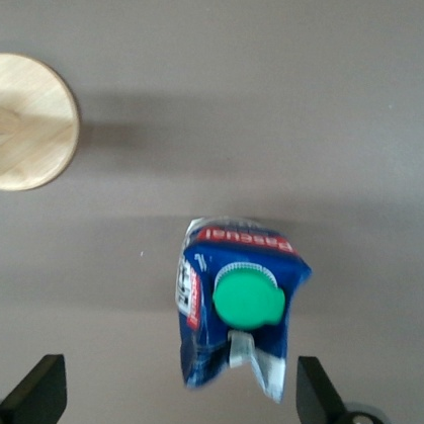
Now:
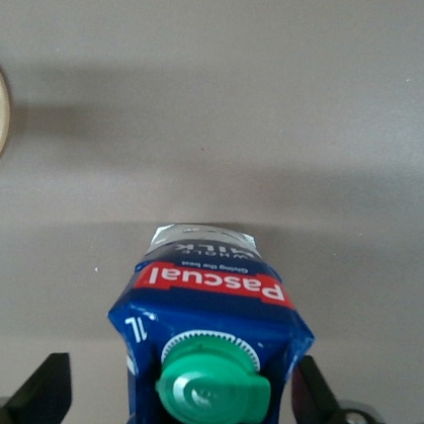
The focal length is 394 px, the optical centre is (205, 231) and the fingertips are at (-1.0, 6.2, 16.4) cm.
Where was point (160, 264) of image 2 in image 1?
[211, 227]
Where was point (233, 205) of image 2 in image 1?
[251, 203]
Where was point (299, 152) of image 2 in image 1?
[304, 161]
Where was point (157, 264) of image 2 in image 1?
[209, 227]
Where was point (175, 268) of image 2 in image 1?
[221, 230]
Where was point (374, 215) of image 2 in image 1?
[365, 212]
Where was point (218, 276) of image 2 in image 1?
[249, 235]
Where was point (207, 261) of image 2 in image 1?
[241, 228]
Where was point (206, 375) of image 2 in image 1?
[244, 289]
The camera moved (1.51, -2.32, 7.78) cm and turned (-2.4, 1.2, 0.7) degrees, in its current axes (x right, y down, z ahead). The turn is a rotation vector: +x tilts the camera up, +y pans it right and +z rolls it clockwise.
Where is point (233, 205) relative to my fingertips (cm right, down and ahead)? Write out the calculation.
Same point in image 1: (251, 203)
Lens distortion: small
Corrected for the turn = (251, 203) rotated by (2.4, -1.2, -0.7) degrees = (242, 186)
Shift in y = 186 - 205 = -19 px
Pixels from centre = 186 - 231 = -45 px
Depth = (focal length * move down - pixels from centre * move ahead) / shift = (394 * (-2.32) - (-45) * 7.78) / (-19) = (-914.08 - (-350.1)) / (-19) = -563.98 / (-19) = 29.7 cm
Right of the camera = (x - centre x) * depth / focal length = (233 - 205) * 29.7 / 394 = 2.1 cm
Down from the camera = (y - centre y) * depth / focal length = (205 - 231) * 29.7 / 394 = -2.0 cm
From the fingertips = (right, down, depth) - fingertips = (2.1, -2.0, 29.7) - (-1.0, 6.2, 16.4) = (3.1, -8.2, 13.3) cm
Between the fingers? no
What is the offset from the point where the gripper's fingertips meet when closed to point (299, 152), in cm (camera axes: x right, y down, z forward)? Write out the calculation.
Same point in image 1: (304, 161)
Lens distortion: small
Corrected for the turn = (304, 161) rotated by (2.4, -1.2, -0.7) degrees = (295, 143)
Shift in y = 143 - 152 = -9 px, too small to triangulate
Depth ~ 29.8 cm
Right of the camera = (x - centre x) * depth / focal length = (299 - 205) * 29.8 / 394 = 7.1 cm
Down from the camera = (y - centre y) * depth / focal length = (152 - 231) * 29.8 / 394 = -6.0 cm
From the fingertips = (right, down, depth) - fingertips = (7.1, -6.0, 29.8) - (-1.0, 6.2, 16.4) = (8.1, -12.2, 13.4) cm
Between the fingers? no
